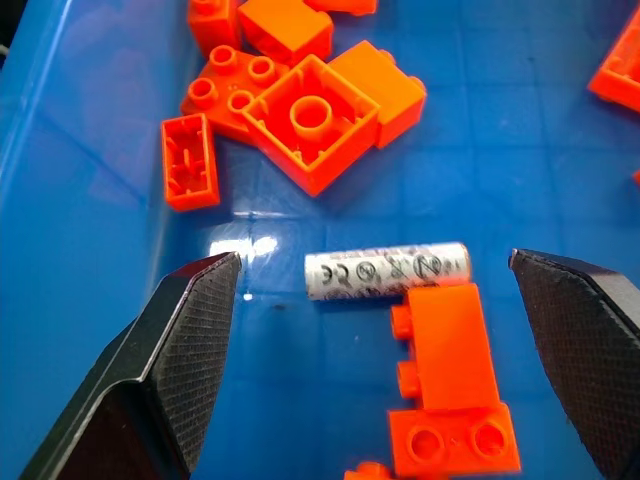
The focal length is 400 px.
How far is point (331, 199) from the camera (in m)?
0.14
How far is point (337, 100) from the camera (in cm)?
13.5
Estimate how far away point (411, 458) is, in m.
0.10
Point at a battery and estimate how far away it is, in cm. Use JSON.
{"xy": [372, 272], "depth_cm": 11.8}
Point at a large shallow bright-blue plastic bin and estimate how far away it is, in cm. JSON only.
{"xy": [516, 159], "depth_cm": 14.3}
